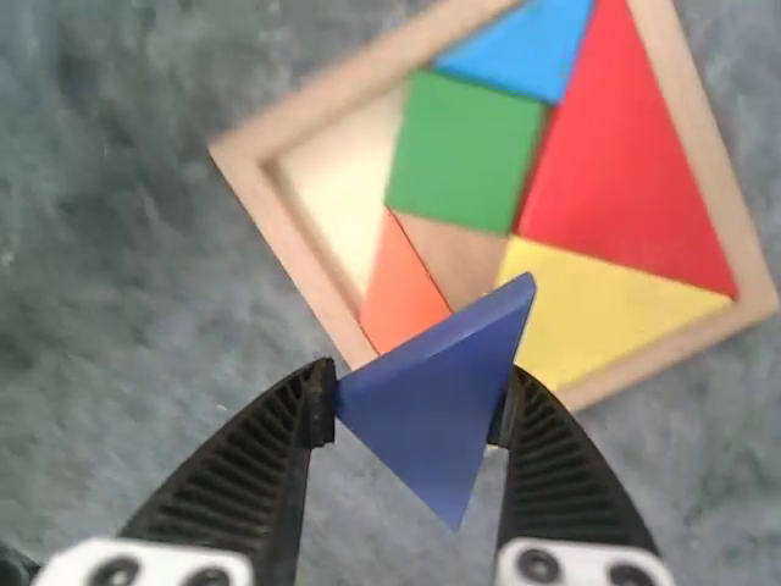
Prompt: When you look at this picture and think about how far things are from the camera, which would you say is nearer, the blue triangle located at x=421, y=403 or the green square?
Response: The blue triangle.

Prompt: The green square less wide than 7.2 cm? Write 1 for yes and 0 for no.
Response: 1

